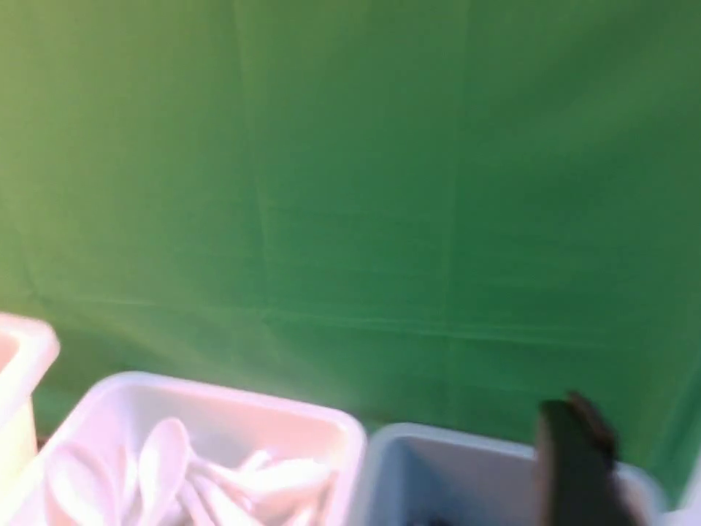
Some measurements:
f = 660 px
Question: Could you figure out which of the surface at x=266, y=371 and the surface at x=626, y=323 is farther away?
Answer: The surface at x=266, y=371.

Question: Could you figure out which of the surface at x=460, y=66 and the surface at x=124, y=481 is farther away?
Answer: The surface at x=124, y=481.

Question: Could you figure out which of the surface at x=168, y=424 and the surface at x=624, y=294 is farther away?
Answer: The surface at x=168, y=424.

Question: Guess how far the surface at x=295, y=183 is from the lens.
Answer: Around 41.3 centimeters.

